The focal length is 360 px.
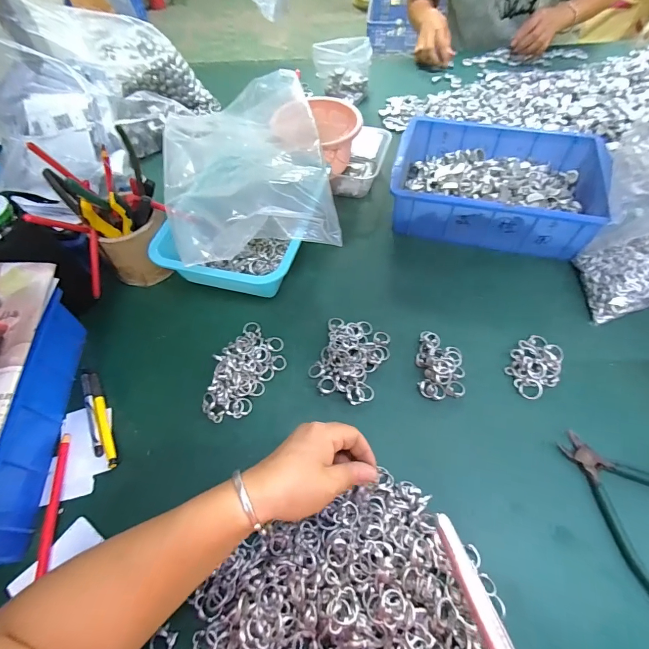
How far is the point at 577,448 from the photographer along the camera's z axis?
1.251ft

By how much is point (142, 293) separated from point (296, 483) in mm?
390

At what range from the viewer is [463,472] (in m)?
0.39

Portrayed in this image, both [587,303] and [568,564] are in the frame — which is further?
[587,303]

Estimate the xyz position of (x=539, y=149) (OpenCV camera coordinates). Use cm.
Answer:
(34.9, -28.5, 59.0)

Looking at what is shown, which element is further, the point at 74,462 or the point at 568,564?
the point at 74,462

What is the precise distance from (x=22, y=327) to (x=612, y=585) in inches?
23.90

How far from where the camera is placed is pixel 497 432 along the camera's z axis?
39.9 cm

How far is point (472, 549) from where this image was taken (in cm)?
33.4

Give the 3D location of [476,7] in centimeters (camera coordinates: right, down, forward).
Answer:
(36.7, -76.6, 87.7)

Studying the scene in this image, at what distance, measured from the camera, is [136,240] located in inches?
18.77

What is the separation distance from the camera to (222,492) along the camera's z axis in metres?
0.28

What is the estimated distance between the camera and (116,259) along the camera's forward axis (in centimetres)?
49.3

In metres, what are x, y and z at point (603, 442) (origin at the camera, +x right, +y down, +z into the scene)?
(0.297, 0.125, 0.386)

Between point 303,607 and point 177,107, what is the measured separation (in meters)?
0.81

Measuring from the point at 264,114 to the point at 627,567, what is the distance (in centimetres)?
68.9

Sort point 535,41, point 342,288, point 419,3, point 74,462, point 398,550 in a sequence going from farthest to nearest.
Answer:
point 419,3 > point 535,41 > point 342,288 > point 74,462 > point 398,550

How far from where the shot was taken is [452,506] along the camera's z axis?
369mm

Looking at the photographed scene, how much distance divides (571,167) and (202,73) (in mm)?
833

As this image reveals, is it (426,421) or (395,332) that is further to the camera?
(395,332)

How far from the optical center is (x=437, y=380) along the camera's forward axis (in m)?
0.42

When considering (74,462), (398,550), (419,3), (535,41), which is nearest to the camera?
(398,550)

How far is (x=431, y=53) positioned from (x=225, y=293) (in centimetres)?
75.4
